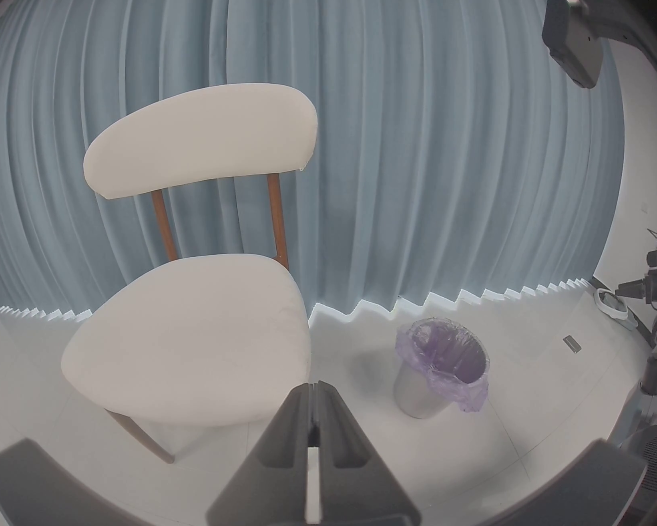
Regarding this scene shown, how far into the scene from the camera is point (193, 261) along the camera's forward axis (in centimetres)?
41.2

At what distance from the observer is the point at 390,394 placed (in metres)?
0.582

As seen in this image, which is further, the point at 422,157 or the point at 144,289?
the point at 422,157

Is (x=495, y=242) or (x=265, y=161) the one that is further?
(x=495, y=242)

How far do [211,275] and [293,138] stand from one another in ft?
0.971

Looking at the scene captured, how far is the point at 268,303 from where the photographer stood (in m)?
0.302

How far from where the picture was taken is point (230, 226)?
618 millimetres

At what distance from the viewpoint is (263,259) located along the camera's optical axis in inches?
17.25

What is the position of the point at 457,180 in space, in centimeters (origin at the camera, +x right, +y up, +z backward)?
(47.3, 30.4, -67.1)

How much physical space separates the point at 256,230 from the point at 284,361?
1.704ft

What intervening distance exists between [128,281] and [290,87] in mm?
919

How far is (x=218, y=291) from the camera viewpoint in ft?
1.046

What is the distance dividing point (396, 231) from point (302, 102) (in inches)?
22.38

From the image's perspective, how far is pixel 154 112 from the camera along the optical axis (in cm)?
29.0

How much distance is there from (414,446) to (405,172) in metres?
0.848

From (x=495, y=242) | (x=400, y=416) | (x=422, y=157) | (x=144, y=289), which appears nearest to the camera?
(x=144, y=289)

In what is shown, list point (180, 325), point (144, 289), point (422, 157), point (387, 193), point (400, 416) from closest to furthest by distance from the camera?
point (180, 325), point (144, 289), point (400, 416), point (422, 157), point (387, 193)

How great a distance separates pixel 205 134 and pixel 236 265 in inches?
11.18

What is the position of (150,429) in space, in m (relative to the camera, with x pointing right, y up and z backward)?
(-0.526, -0.495, -0.363)

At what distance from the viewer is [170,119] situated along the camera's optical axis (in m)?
0.308

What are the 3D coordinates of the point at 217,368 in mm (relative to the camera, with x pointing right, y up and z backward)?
(-122, -116, -192)

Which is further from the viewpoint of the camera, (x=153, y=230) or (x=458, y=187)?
(x=458, y=187)

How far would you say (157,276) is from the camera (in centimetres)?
35.2
